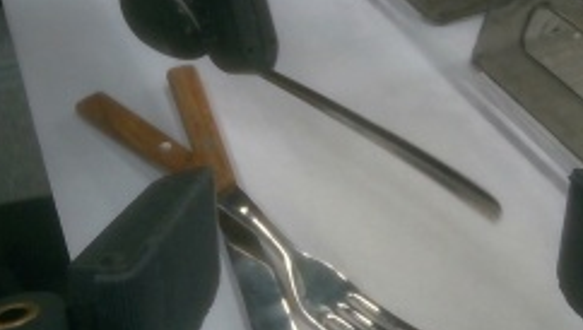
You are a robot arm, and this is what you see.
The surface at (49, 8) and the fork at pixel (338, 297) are 25.0 cm apart.
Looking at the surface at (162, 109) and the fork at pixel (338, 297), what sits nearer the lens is the fork at pixel (338, 297).
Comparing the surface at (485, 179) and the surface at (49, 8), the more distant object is the surface at (49, 8).
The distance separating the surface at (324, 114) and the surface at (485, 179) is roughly 9.0 cm.
